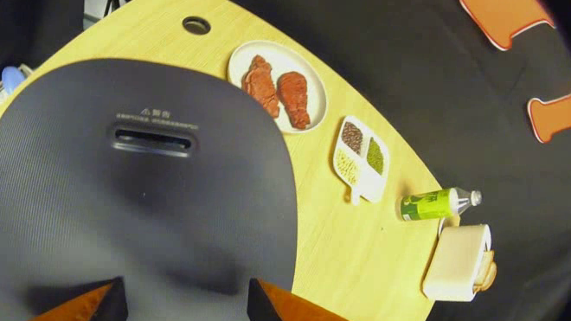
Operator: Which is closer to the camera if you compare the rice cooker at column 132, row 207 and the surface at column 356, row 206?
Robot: The rice cooker at column 132, row 207.
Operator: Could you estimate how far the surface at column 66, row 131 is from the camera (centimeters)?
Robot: Around 13 cm.
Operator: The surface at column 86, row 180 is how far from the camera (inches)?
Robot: Around 5 in.
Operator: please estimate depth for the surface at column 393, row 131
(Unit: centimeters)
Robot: Around 70 cm.
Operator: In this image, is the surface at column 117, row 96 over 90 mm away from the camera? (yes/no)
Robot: Yes.
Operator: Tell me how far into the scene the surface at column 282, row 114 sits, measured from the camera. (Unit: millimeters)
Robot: Around 469 mm.
